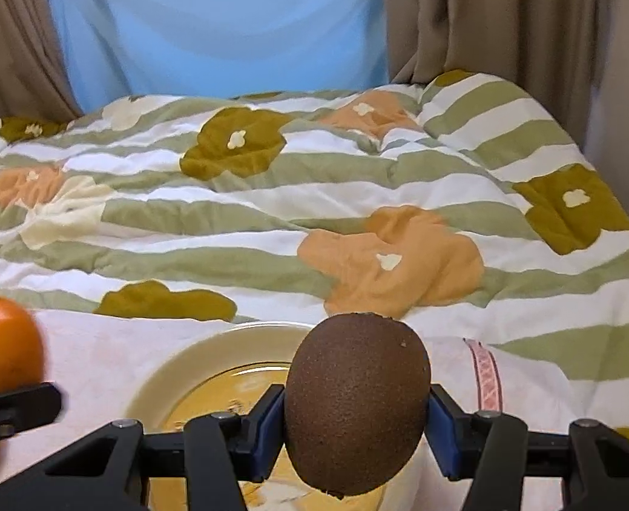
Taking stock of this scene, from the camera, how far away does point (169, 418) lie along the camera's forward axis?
0.301 m

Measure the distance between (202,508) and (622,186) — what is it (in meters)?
1.277

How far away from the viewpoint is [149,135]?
1.086m

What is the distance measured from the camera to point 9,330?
154 mm

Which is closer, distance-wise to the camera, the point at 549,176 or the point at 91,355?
the point at 91,355

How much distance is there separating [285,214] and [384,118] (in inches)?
16.44

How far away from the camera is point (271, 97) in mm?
1208

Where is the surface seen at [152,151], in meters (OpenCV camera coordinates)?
(-0.391, -0.252, 1.020)

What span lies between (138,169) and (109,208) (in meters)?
0.159

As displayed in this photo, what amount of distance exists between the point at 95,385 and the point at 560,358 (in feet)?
1.684

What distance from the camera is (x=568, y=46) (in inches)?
41.34

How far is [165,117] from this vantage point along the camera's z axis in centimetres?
110.7

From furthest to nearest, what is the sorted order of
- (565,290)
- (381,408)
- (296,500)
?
(565,290) > (296,500) > (381,408)

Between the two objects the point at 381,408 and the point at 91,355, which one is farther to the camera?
the point at 91,355

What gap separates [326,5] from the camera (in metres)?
1.259

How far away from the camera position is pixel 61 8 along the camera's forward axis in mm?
1272

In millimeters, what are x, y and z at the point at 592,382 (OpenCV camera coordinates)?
(335, 150, 455)

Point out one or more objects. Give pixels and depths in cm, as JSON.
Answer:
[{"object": "brown kiwi", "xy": [356, 404], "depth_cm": 11.4}]
